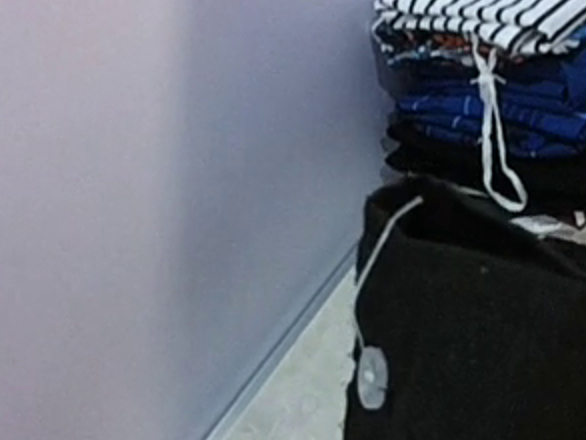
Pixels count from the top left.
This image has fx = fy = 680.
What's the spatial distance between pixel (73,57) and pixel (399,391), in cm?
41.4 centimeters
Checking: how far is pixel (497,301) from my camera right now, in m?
0.075 meters
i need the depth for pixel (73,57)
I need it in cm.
44.4 centimeters
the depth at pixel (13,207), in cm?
43.6 centimeters
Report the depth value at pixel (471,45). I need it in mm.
571 millimeters
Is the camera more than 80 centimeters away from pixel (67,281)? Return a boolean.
false
